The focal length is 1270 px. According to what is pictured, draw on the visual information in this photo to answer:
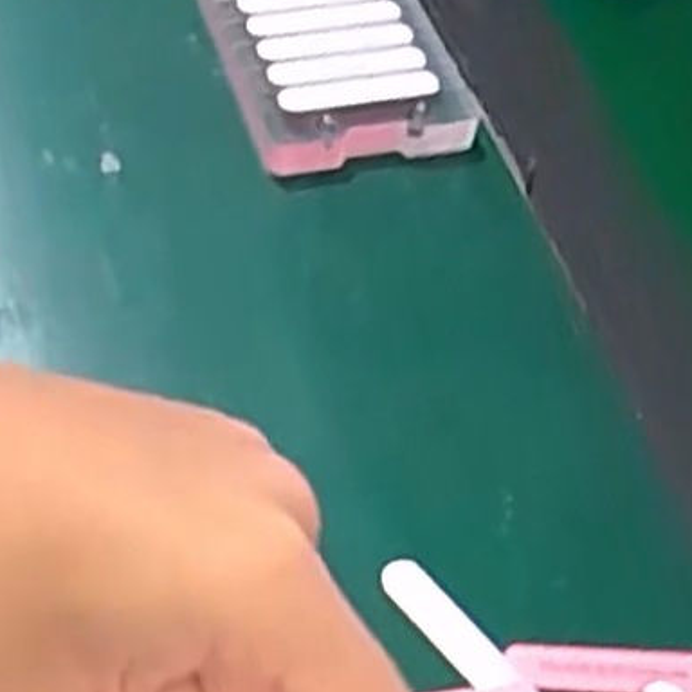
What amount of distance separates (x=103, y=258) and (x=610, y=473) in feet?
0.494

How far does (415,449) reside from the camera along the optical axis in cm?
33.4

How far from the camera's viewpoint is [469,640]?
11.70 inches

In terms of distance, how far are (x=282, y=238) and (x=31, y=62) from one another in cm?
10.7

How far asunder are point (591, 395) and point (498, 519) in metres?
0.049

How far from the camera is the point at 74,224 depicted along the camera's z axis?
1.192ft

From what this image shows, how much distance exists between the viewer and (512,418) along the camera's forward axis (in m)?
0.345

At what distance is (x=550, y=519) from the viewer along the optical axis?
0.332 m

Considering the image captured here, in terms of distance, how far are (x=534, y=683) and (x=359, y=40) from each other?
0.708 ft

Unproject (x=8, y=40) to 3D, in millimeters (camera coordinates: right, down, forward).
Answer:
(-110, -100, 410)

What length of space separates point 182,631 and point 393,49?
9.75 inches

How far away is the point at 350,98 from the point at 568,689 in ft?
0.631

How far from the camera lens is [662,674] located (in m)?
0.300

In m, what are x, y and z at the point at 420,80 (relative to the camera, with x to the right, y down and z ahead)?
(0.023, -0.084, 0.409)

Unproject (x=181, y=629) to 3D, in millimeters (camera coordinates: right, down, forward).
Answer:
(-29, 49, 218)

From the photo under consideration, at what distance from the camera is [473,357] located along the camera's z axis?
0.355 m

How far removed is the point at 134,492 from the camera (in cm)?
22.2

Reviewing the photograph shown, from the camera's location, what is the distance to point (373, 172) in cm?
39.8
